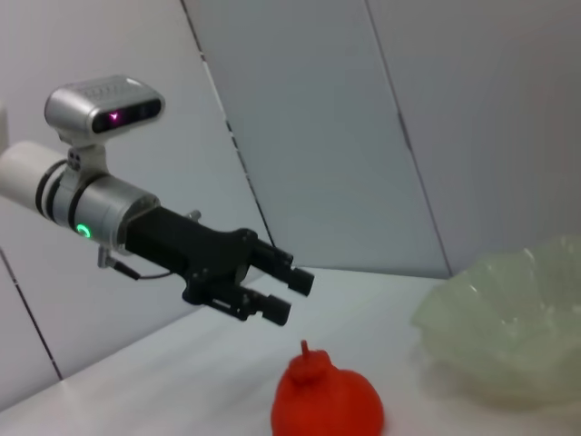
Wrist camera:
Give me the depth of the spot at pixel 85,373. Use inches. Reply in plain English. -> 31.4 inches.
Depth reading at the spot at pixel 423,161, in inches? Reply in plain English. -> It's 25.3 inches away.
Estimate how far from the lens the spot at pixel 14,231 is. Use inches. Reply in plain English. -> Estimated at 31.0 inches.
